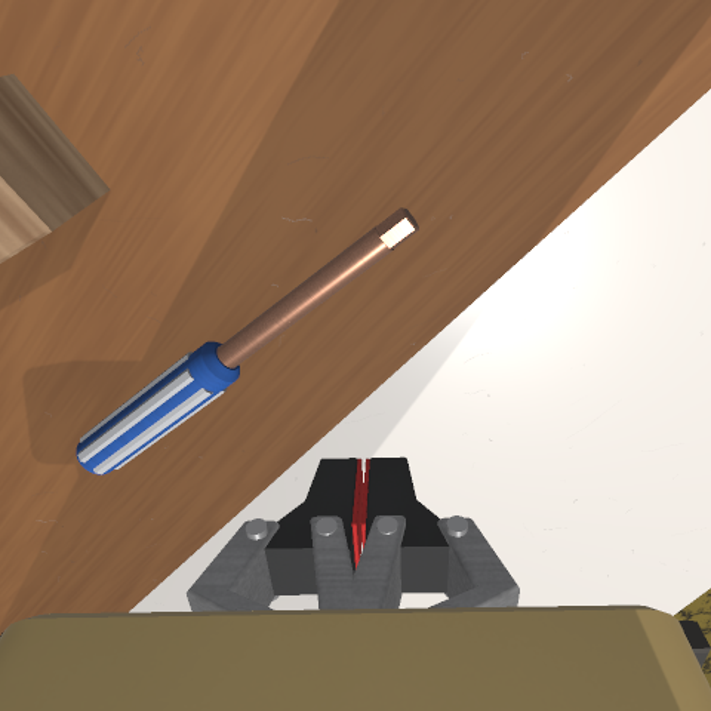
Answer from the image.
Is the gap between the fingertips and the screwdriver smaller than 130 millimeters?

Yep

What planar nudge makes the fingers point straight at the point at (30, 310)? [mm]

That's 116 millimeters left and 20 millimeters up.

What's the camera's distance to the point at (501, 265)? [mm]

The point at (501, 265) sits about 177 millimeters away.

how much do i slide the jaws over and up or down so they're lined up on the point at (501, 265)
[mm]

You'd go 43 millimeters right and 36 millimeters up.

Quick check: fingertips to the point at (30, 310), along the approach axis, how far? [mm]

About 61 millimeters.

